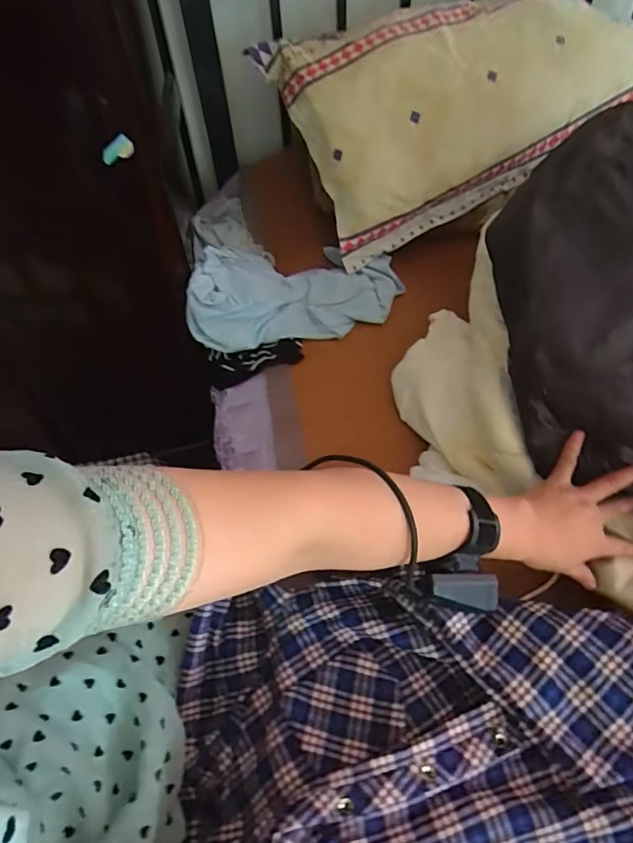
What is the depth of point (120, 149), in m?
0.594
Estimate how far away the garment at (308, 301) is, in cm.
84.3
